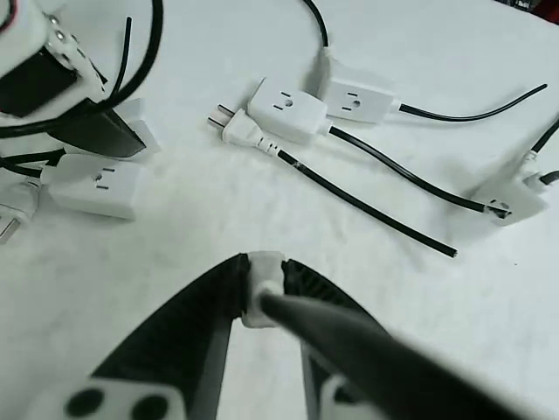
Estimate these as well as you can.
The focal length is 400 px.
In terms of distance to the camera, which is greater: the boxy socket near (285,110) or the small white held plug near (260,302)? The boxy socket
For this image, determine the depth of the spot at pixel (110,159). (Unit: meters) 0.233 metres
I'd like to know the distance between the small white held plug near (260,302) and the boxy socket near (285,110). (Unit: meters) 0.171 metres
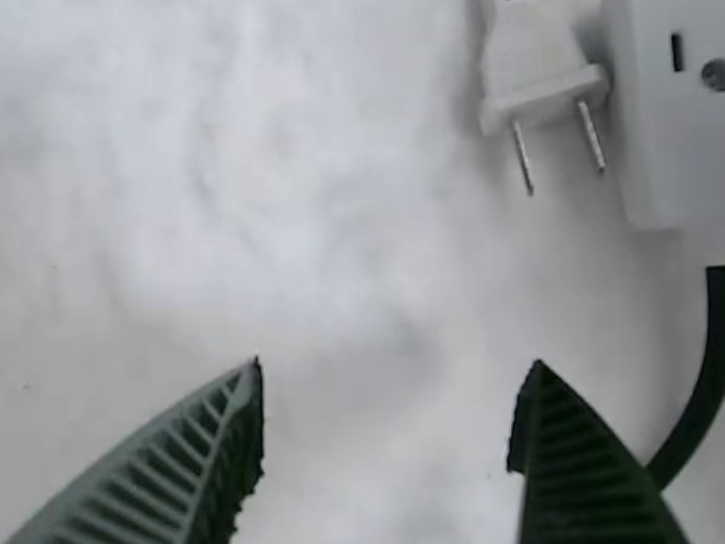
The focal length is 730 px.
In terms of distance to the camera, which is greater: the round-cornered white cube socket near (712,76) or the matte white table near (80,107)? The matte white table
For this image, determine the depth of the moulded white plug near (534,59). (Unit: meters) 0.136 metres
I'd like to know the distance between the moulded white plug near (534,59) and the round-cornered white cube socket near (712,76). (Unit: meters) 0.030 metres
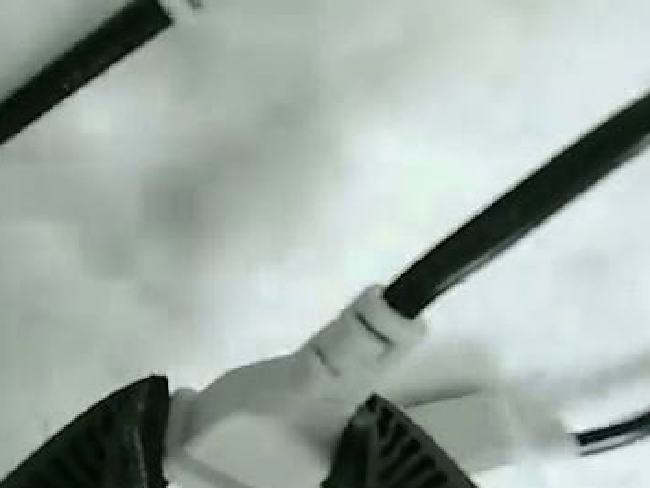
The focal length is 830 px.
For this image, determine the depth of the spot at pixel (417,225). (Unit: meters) 0.138 metres
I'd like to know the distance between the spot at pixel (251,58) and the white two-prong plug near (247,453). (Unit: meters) 0.057 metres
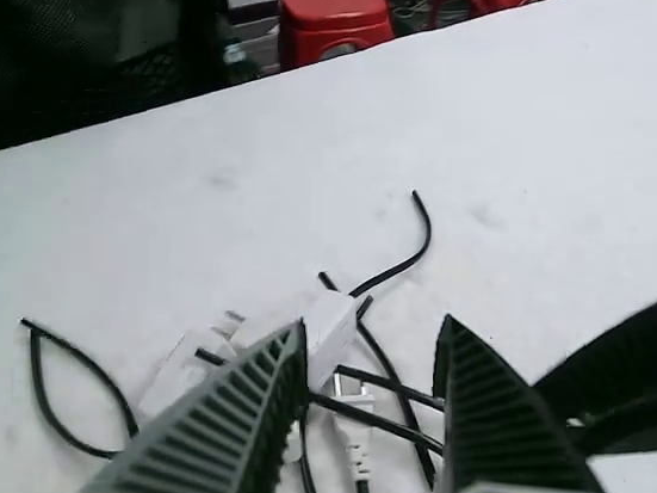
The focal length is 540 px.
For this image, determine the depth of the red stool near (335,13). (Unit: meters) 1.071 metres
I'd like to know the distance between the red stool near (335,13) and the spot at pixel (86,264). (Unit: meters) 0.929 metres
